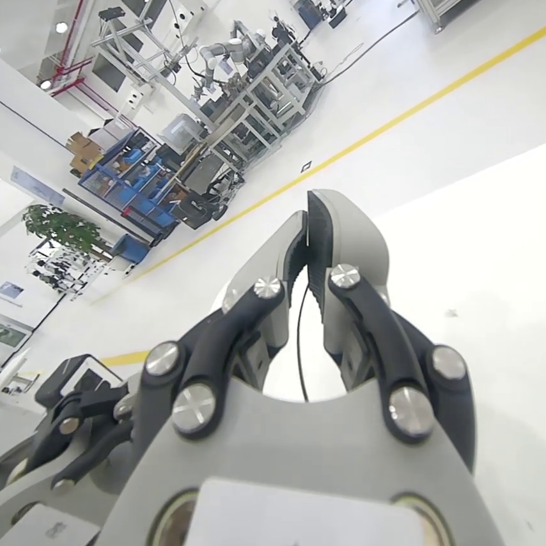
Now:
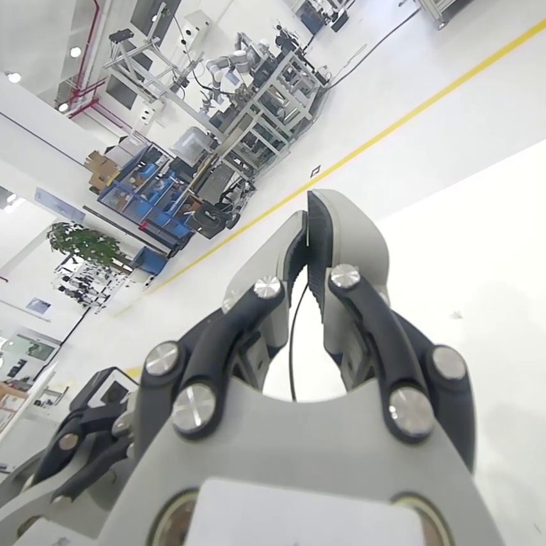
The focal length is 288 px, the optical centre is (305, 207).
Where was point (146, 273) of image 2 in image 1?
[127, 262]
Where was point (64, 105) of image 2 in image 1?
[46, 83]
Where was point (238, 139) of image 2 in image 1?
[229, 129]
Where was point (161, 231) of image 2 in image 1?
[144, 218]
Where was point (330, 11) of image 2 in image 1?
[328, 6]
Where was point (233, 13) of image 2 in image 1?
[230, 0]
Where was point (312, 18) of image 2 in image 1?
[310, 12]
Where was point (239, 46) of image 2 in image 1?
[235, 35]
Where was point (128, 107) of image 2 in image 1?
[114, 89]
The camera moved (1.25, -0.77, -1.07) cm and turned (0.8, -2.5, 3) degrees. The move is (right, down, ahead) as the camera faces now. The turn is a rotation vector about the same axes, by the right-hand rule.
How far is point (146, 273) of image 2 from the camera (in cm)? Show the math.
Match in image 1: (127, 262)
Lens distortion: small
Corrected for the turn = (127, 262) rotated by (-0.8, 2.5, -3) degrees = (147, 273)
Disparity in x = 147 - 146 = 1 px, too small to triangulate
Depth by eye ≈ 543.2 cm
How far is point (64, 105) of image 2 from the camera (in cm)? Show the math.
Match in image 1: (46, 83)
Lens distortion: small
Corrected for the turn = (46, 83) rotated by (-0.8, 2.5, -3) degrees = (64, 105)
Disparity in x = 64 - 64 = 0 px, too small to triangulate
Depth by eye ≈ 682.8 cm
